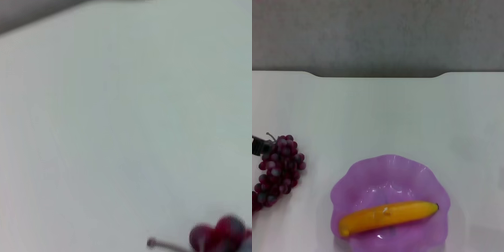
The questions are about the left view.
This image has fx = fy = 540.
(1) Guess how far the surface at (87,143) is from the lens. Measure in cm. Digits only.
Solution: 40.9
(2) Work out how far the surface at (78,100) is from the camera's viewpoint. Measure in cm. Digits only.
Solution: 43.2
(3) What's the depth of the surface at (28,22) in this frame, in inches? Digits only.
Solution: 19.4
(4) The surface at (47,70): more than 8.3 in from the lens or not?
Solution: Yes.
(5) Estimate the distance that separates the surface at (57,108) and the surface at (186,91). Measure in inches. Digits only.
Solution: 4.1
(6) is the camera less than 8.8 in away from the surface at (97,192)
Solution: No.
